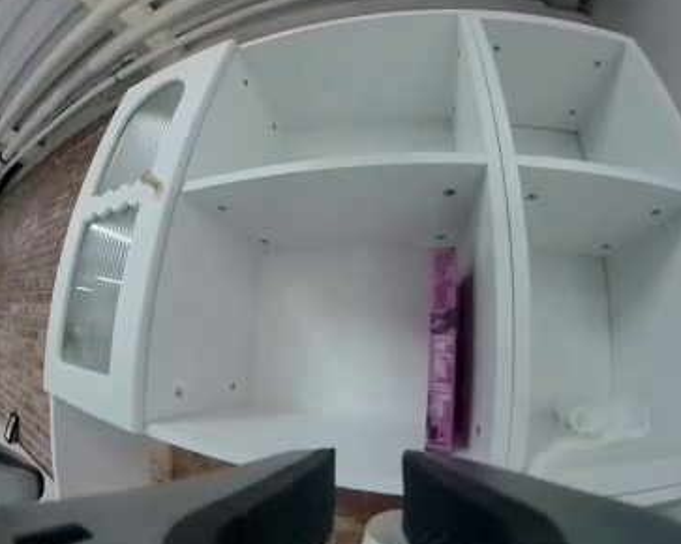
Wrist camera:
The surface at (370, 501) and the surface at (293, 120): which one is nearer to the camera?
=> surface at (370, 501)
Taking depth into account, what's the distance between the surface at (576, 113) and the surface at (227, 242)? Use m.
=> 0.727
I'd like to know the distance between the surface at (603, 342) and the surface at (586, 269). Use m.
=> 0.136
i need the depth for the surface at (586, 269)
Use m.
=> 0.407
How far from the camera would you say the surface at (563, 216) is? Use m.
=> 0.317
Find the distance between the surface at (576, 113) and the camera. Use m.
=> 0.447
